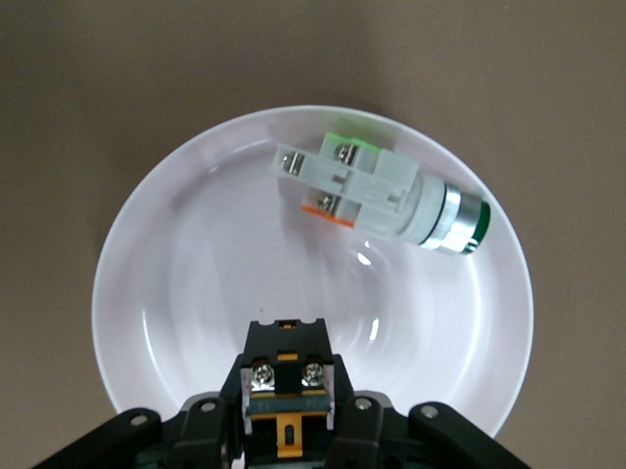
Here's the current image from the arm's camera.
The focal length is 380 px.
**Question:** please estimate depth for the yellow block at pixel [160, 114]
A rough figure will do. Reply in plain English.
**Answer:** I don't see the yellow block anywhere in the frame.

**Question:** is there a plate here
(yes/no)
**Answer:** yes

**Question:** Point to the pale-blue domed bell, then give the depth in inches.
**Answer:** This photo doesn't show any pale-blue domed bell.

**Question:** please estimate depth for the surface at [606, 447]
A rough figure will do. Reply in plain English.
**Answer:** The photo places the surface at [606, 447] at a depth of 7 inches.

